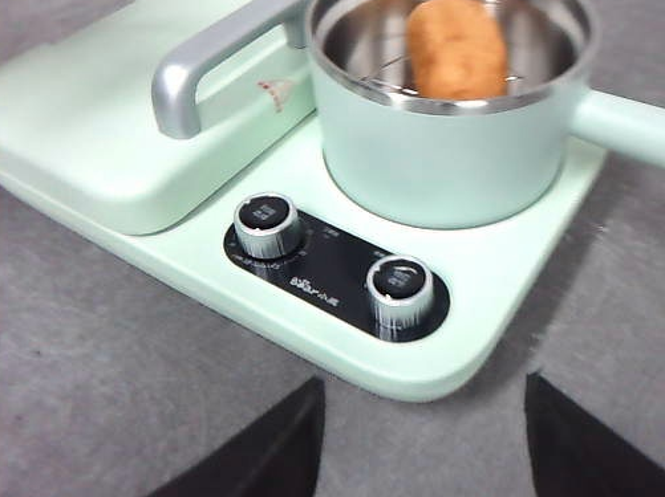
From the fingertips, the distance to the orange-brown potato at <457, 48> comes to 240 mm.
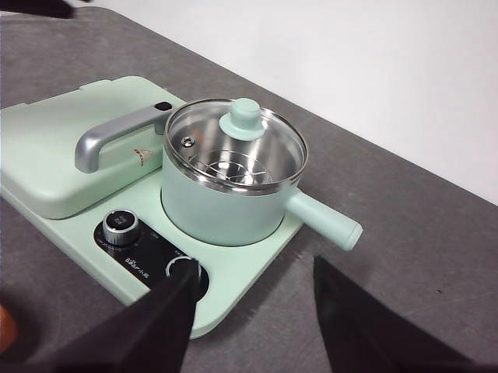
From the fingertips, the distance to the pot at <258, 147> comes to 297 mm.
